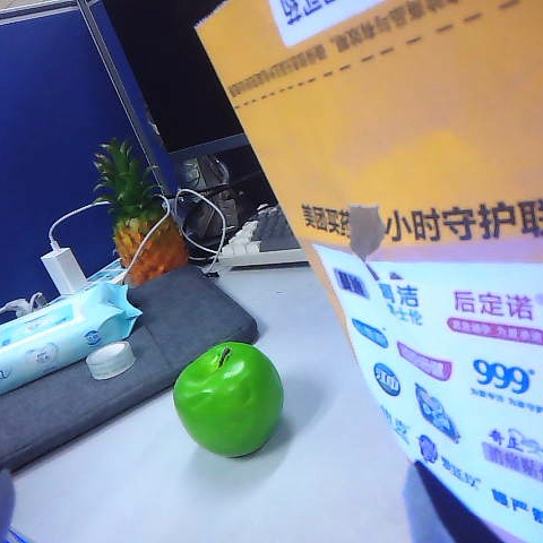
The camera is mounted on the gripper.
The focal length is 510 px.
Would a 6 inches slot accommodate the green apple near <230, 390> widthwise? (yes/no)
yes

